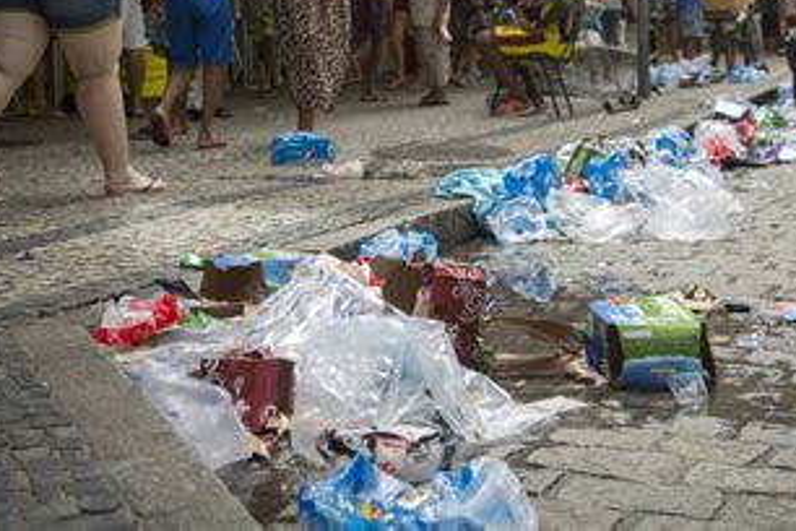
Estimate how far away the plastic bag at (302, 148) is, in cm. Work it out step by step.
Opposite edges: (270, 148), (335, 146)
Physical span ~ 36.5 cm
Span in pixels = sqrt((335 - 270)**2 + (148 - 146)**2) = 65 px
Focal length ~ 1420 px
Distance = focal length * physical span / span in pixels = 1420 * 36.5 / 65 = 797.4 cm
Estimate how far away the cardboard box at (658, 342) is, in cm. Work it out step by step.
Opposite edges: (584, 345), (711, 346)
Physical span ~ 31.9 cm
Span in pixels = sqrt((711 - 584)**2 + (346 - 345)**2) = 127 px
Distance = focal length * physical span / span in pixels = 1420 * 31.9 / 127 = 356.7 cm
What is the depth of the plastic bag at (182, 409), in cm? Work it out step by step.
Opposite edges: (152, 347), (249, 458)
Physical span ~ 31.8 cm
Span in pixels = sqrt((249 - 152)**2 + (458 - 347)**2) = 147 px
Distance = focal length * physical span / span in pixels = 1420 * 31.8 / 147 = 307.2 cm
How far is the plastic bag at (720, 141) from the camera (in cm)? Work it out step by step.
Opposite edges: (707, 119), (728, 162)
Physical span ~ 31.1 cm
Span in pixels = sqrt((728 - 707)**2 + (162 - 119)**2) = 48 px
Distance = focal length * physical span / span in pixels = 1420 * 31.1 / 48 = 920.0 cm
